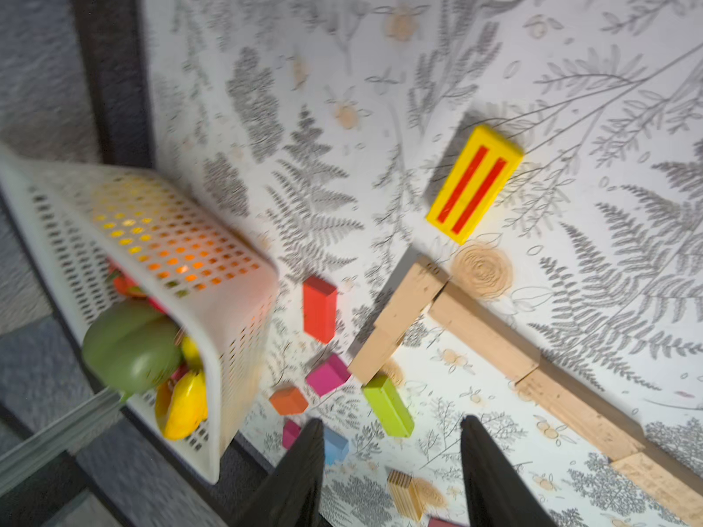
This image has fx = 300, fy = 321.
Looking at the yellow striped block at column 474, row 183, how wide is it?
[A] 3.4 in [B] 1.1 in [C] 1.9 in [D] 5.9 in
B

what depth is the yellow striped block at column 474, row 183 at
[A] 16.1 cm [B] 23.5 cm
A

